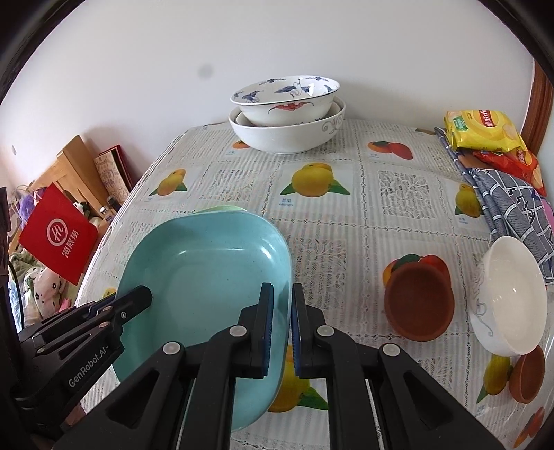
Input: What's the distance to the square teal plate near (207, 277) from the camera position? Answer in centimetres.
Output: About 15 cm.
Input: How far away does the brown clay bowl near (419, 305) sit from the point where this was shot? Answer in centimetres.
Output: 15 cm from the camera.
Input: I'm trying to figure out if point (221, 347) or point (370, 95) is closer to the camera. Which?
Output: I'd say point (221, 347).
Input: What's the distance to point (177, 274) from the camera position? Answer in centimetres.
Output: Somewhere near 16 cm.
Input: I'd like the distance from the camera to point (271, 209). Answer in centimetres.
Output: It's about 26 cm away.
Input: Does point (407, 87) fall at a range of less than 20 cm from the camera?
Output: no
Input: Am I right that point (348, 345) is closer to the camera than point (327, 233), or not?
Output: yes
